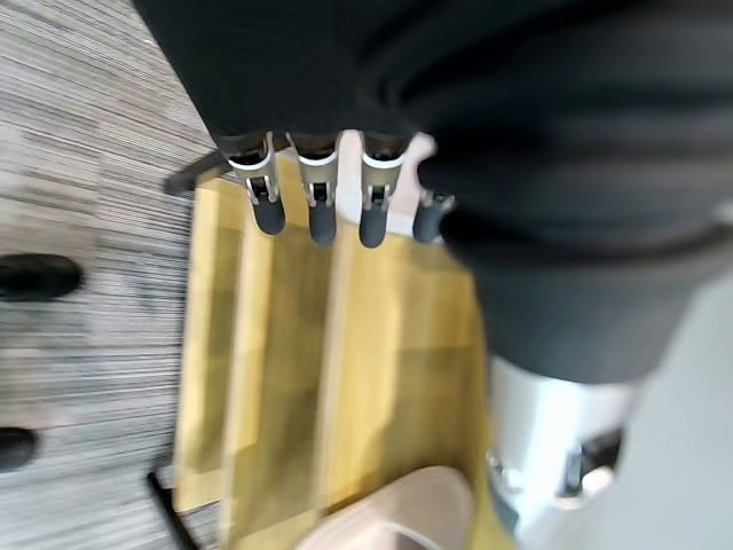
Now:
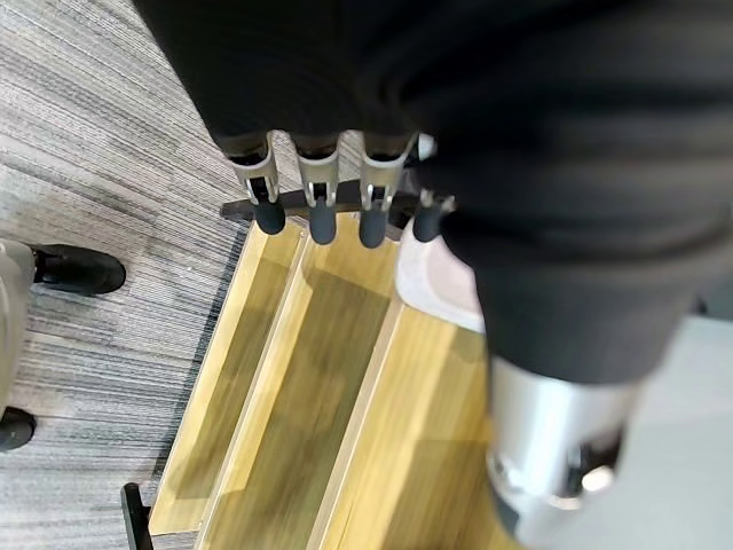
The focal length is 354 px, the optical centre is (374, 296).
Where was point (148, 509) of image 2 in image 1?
[170, 491]
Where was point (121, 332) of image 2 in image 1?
[95, 331]
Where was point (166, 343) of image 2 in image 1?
[142, 332]
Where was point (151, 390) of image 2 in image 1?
[142, 381]
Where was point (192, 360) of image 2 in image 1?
[173, 344]
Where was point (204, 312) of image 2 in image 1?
[171, 295]
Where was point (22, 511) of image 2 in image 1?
[49, 521]
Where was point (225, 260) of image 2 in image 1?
[178, 238]
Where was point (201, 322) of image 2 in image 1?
[171, 306]
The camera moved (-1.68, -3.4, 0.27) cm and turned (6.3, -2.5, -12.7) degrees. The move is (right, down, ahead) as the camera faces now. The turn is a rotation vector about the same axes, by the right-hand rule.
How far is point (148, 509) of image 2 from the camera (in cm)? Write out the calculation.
Same point in image 1: (170, 491)
Lens distortion: small
With the camera's turn undone = (170, 491) rotated by (-6.3, 2.5, 12.7) degrees = (135, 487)
Shift in y = 487 − 509 = -22 px
Pixels from centre = 487 − 296 = 191 px
Depth = (focal length × move down − pixels from centre × move ahead) / shift = (354 × (-3.4) − 191 × 0.27) / (-22) = (-1203.6 − 51.57) / (-22) = -1255.17 / (-22) = 57.1 cm
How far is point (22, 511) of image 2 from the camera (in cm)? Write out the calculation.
Same point in image 1: (49, 521)
Lens distortion: too large to triangulate
Estimated depth ≈ 51.5 cm
